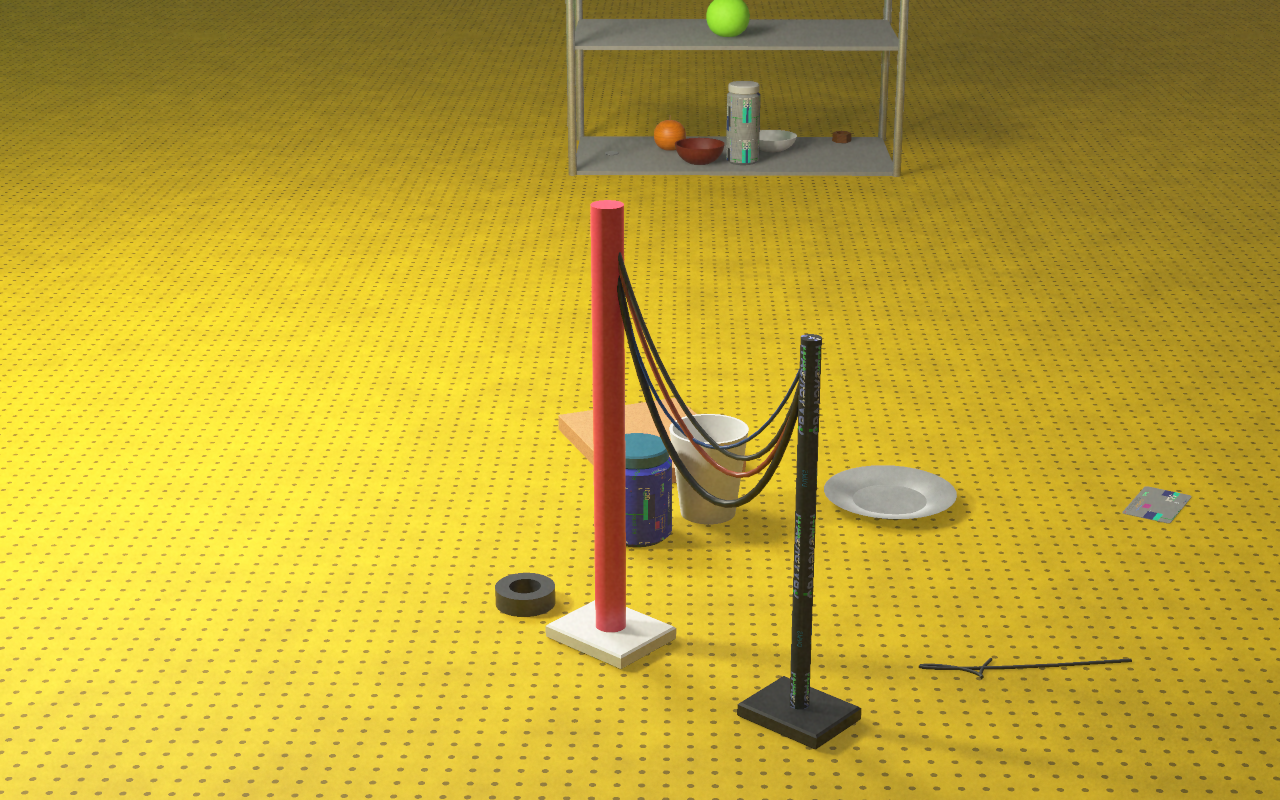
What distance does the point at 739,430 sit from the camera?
6.855 feet

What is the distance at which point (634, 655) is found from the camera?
1787mm

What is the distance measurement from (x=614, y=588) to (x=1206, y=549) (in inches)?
26.09

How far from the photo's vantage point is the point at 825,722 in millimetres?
1661

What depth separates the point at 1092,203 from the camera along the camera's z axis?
3302mm

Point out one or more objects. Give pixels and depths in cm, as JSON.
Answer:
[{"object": "cup", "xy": [704, 471], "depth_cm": 204.6}]

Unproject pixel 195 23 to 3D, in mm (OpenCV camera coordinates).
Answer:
(-1163, -985, 4969)

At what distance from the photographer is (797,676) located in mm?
1670

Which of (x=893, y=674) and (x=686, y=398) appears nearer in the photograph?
(x=893, y=674)

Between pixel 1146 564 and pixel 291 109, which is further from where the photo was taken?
pixel 291 109

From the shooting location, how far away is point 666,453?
6.573ft

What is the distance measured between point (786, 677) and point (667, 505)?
1.101ft

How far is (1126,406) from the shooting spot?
2404mm

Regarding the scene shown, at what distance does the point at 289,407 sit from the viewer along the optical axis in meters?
2.407

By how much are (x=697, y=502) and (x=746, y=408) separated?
35.5 cm

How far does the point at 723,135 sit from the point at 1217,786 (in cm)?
237.1

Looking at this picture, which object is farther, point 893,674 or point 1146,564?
point 1146,564

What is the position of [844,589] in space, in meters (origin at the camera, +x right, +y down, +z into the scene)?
(0.208, 0.193, 1.931)
